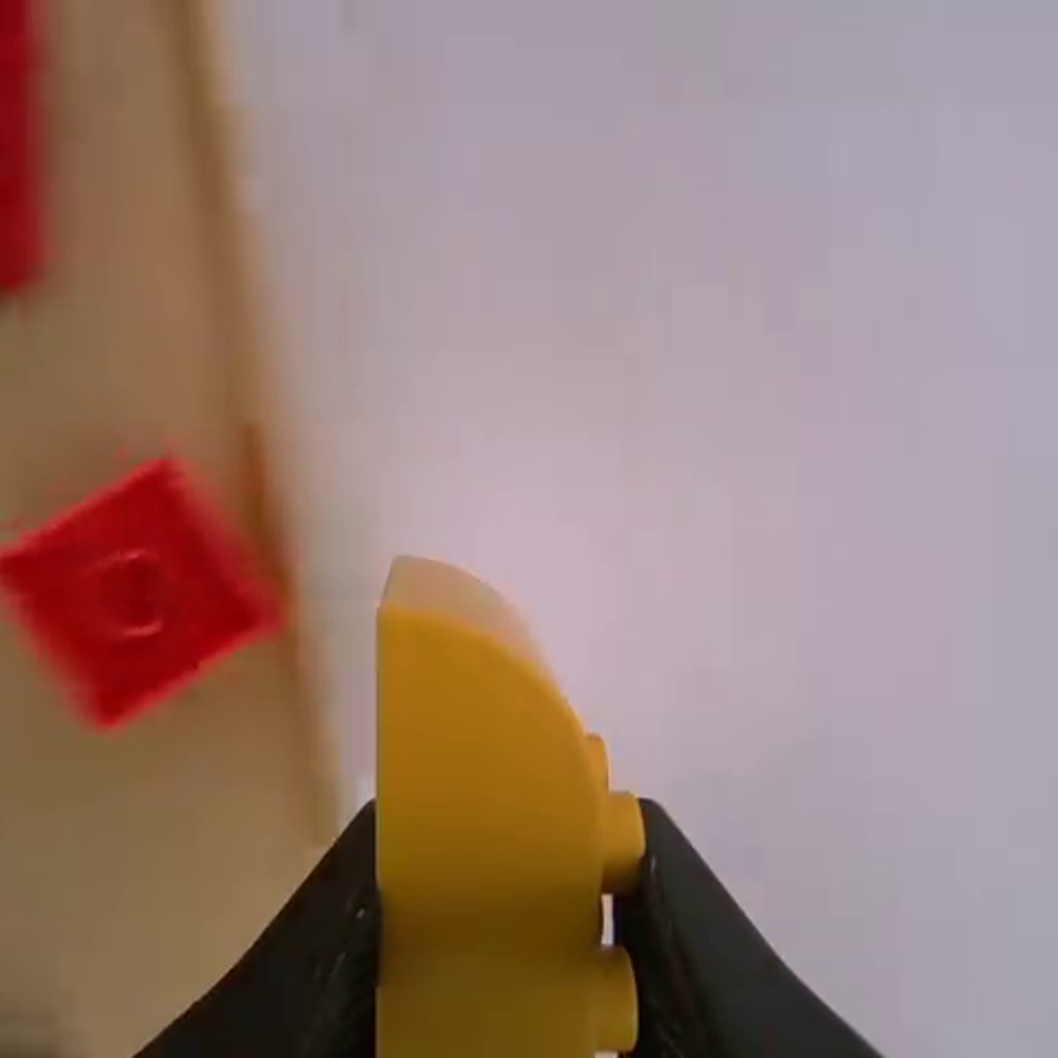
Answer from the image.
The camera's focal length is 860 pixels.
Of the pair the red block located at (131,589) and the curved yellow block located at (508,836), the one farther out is the red block.
